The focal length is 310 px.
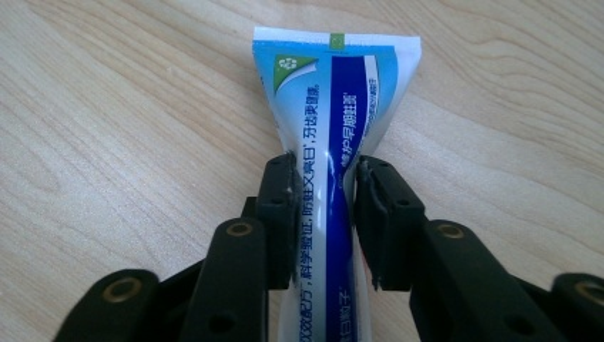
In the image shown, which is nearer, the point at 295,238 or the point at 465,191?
the point at 295,238

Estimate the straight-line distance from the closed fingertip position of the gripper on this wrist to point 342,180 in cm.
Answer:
2.4

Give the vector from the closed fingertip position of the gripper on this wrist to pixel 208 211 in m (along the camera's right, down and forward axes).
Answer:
(-0.044, 0.007, 0.006)

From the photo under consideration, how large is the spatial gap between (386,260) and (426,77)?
8.5cm

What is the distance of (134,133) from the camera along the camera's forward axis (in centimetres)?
11.8

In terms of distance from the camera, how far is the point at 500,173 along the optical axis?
128mm

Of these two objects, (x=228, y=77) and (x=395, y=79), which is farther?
(x=228, y=77)

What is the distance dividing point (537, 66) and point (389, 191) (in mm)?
109

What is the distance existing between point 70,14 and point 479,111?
0.17 meters

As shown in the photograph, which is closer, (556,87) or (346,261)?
(346,261)

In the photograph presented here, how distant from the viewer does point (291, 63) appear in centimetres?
9.4

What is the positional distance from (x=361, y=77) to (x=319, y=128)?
0.067 ft

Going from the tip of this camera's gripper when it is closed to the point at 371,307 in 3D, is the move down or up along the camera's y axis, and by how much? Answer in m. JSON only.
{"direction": "down", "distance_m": 0.044}

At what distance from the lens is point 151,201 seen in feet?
0.38

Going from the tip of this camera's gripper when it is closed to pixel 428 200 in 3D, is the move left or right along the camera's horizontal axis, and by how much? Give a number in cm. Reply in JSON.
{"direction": "right", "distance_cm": 4.3}

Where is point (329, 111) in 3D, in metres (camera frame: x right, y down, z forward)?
(0.009, -0.018, 0.090)

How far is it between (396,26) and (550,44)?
0.226 feet

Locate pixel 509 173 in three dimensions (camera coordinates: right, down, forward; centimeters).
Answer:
(8.7, 0.1, 12.8)

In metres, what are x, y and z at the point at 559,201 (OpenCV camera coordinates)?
(0.109, 0.012, 0.129)

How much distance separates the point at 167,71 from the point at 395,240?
10.4 cm

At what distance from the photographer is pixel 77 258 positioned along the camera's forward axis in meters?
0.11

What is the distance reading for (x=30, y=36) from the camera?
0.387ft

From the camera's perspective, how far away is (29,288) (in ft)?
0.37

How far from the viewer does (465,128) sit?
128 mm

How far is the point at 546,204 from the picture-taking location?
0.13 metres
